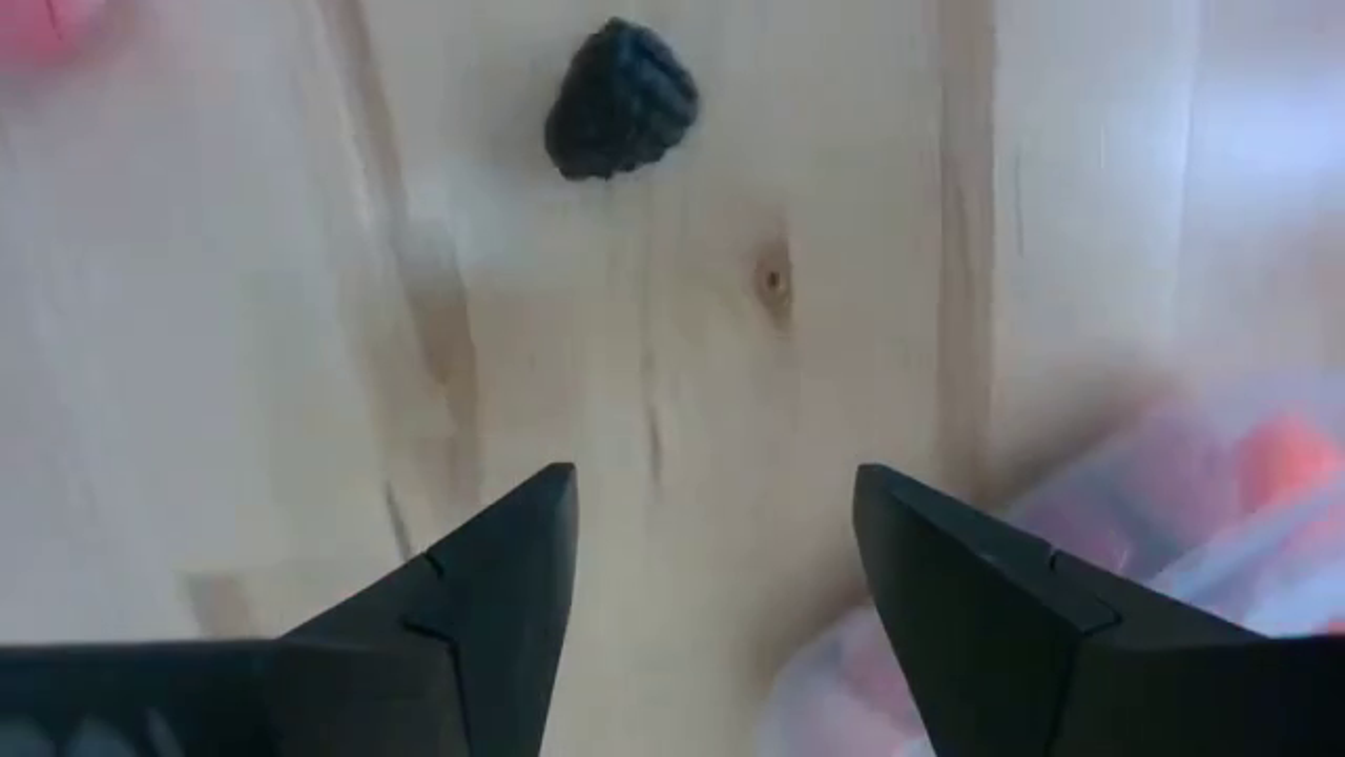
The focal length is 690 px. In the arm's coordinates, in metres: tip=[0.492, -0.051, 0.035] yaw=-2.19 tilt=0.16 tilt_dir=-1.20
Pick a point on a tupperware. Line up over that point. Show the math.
Tupperware: pixel (1177, 549)
Going straight down, the gripper lands at: (704, 431)
Gap right in the image ≈ 0.116 m
Gap up in the image ≈ -0.033 m
Image right, in the arm's axes = (cos(yaw), sin(yaw)) = (cos(-2.19), sin(-2.19)) = (-0.580, -0.814)
Image up, in the arm's axes = (-sin(yaw), cos(yaw)) = (0.814, -0.580)
Move = gap right × image right + gap up × image up = 0.116 × (-0.580, -0.814) + (-0.033) × (0.814, -0.580) = (-0.094, -0.075) m
Target = tip + move = (0.492, -0.051) + (-0.094, -0.075) = (0.398, -0.126) m
Distance to move = √((-0.094)² + (-0.075)²) = 0.120 m
Already lined up (within 0.02 m)? 0.120 ≥ 0.02, so no
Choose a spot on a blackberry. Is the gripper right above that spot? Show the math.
Blackberry: pixel (621, 99)
Going straight down, the gripper lands at: (704, 431)
Gap right in the image ≈ -0.017 m
Gap up in the image ≈ 0.062 m
Image right, in the arm's axes = (cos(yaw), sin(yaw)) = (cos(-2.19), sin(-2.19)) = (-0.580, -0.814)
Image up, in the arm's axes = (-sin(yaw), cos(yaw)) = (0.814, -0.580)
Move = gap right × image right + gap up × image up = -0.017 × (-0.580, -0.814) + 0.062 × (0.814, -0.580) = (0.060, -0.022) m
Target = tip + move = (0.492, -0.051) + (0.060, -0.022) = (0.552, -0.073) m
Distance to move = √(0.060² + (-0.022)²) = 0.064 m
Lined up (within 0.02 m)? 0.064 ≥ 0.02, so no
